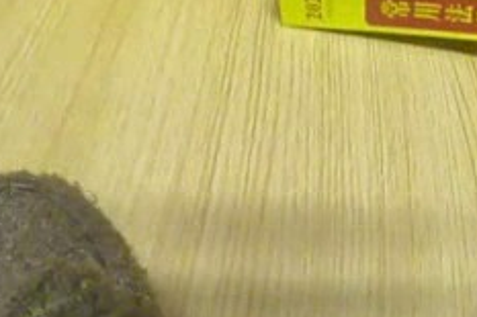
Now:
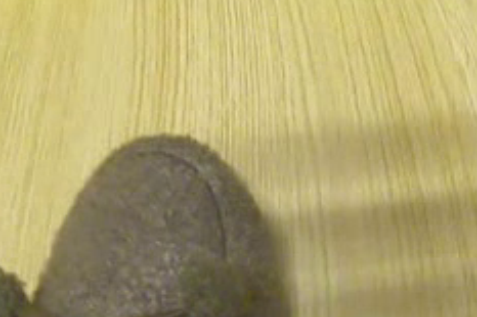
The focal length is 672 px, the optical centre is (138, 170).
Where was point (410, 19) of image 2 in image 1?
out of view
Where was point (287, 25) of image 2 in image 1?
out of view
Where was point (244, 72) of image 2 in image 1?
out of view
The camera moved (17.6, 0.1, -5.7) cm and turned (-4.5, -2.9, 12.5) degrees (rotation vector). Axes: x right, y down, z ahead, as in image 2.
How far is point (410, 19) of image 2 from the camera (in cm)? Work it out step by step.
Same point in image 1: out of view, so can't triangulate
Depth by eye ≈ 32.1 cm
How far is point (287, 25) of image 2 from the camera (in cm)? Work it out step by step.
Same point in image 1: out of view, so can't triangulate
Depth by eye ≈ 34.0 cm
